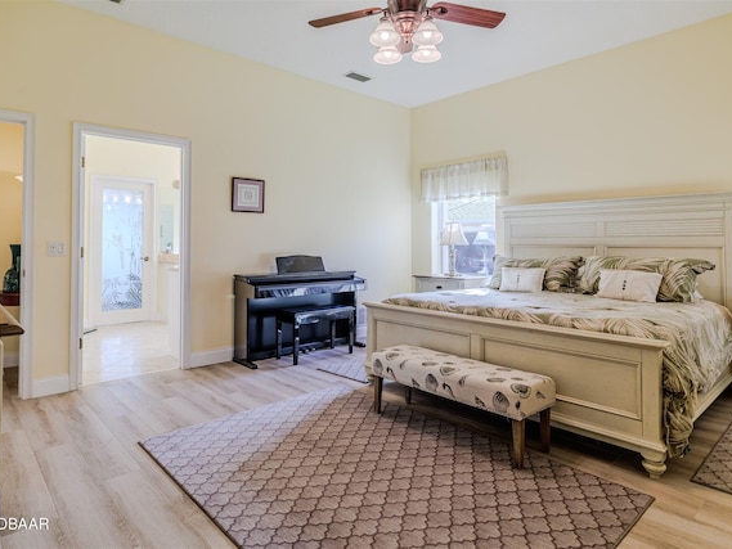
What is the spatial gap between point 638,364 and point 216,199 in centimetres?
353

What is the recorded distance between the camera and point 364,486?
2.07 meters

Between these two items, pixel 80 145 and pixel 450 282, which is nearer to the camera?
pixel 80 145

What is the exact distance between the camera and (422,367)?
2664mm

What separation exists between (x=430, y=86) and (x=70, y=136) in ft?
11.9

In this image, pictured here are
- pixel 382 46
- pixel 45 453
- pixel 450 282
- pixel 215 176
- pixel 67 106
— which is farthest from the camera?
pixel 450 282

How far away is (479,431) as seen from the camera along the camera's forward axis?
106 inches

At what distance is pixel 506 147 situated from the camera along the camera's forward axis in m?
5.00

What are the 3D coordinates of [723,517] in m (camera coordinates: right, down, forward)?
(1.44, 0.98, 1.86)

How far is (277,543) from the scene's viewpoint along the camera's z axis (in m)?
1.67

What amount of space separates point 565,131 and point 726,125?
4.19ft

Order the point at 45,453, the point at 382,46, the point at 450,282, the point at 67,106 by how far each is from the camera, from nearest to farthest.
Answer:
the point at 45,453, the point at 382,46, the point at 67,106, the point at 450,282

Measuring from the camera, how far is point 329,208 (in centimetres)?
511

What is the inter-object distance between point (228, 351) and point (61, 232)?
1.74 m

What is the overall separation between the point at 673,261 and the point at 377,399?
2.49m

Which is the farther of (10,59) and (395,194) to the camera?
(395,194)

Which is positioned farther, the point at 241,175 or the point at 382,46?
the point at 241,175

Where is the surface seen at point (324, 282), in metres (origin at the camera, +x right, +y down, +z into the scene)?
(-0.41, 0.08, 4.49)

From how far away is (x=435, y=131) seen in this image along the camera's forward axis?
224 inches

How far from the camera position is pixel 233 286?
14.2 ft

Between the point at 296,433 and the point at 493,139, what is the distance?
394cm

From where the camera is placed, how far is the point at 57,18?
3287 mm

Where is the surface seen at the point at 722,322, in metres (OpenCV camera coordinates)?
(2.42, 0.32, 3.12)
